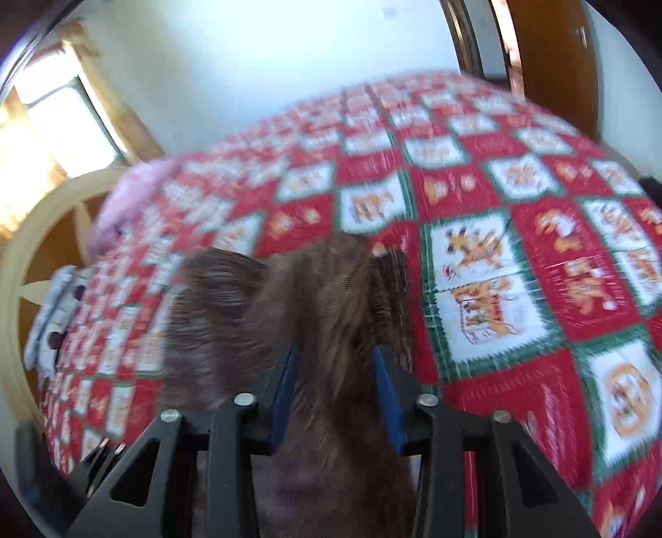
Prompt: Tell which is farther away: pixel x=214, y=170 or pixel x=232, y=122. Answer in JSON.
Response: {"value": "pixel x=232, y=122"}

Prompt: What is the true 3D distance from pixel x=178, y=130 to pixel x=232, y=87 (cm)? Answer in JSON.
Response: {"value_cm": 63}

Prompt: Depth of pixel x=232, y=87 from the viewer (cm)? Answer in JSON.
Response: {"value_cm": 143}

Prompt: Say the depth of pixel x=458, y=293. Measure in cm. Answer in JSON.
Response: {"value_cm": 17}

